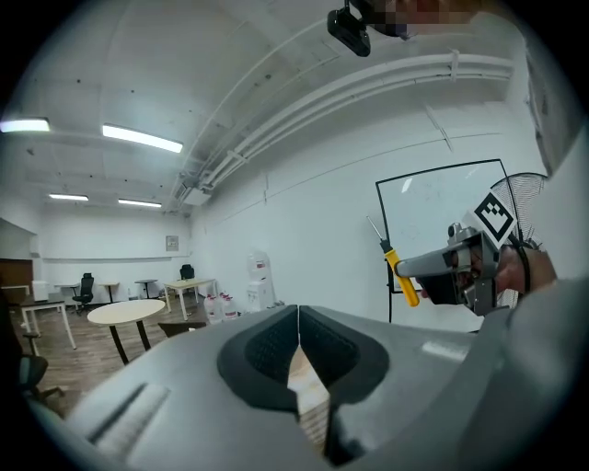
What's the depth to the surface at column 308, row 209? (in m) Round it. 1.7 metres
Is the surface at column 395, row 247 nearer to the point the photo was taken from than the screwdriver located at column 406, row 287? no
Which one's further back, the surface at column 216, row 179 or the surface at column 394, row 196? the surface at column 216, row 179
